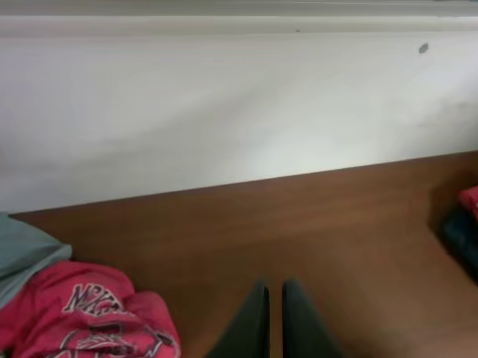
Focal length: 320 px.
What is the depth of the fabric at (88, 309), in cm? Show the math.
Actual size ~ 24.2 cm
Edge pixels: (1, 309), (166, 309)
Apparent size = 166 - 1 = 165 px
Depth = focal length * actual size / apparent size = 320 * 24.2 / 165 = 46.9 cm
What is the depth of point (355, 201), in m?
0.754
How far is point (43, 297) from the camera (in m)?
0.483
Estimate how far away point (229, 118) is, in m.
0.569
